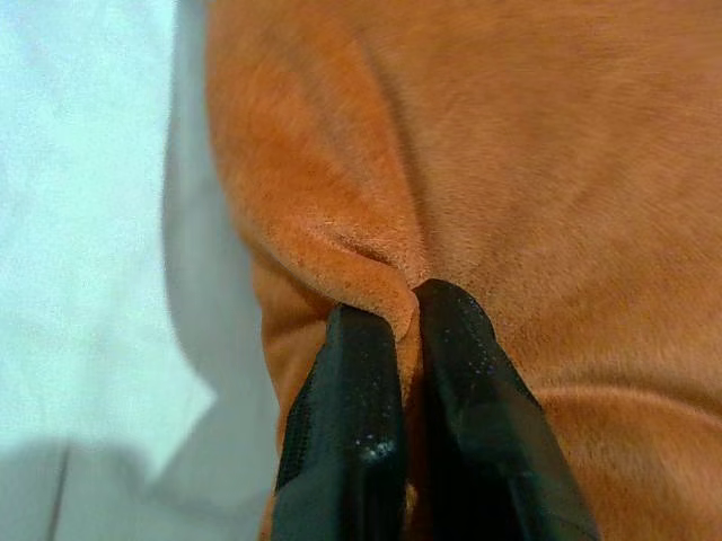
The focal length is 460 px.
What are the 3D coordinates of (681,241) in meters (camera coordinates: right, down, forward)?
(0.068, -0.006, 0.097)

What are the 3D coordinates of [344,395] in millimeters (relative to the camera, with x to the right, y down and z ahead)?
(-3, 17, 63)

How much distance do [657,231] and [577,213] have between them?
18 mm

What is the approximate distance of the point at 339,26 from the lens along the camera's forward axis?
0.108 meters

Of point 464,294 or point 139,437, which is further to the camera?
point 139,437

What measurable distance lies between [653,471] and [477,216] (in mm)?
58

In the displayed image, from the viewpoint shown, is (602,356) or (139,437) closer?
(602,356)

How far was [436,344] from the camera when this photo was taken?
76 millimetres

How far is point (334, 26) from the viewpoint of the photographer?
0.108 meters

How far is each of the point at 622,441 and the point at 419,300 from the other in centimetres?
4.6

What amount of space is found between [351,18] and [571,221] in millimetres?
69

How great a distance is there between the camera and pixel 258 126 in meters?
0.102

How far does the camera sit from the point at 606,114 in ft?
0.335

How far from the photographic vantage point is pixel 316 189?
9.4 centimetres

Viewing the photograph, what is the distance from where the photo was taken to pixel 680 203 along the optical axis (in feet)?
0.323

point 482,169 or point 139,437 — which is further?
point 139,437

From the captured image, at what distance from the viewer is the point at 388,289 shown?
81mm

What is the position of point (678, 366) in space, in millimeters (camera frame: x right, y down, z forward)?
(63, 20, 91)

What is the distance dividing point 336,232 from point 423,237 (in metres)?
0.020

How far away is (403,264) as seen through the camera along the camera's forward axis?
0.298 feet

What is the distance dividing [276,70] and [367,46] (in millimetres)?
22
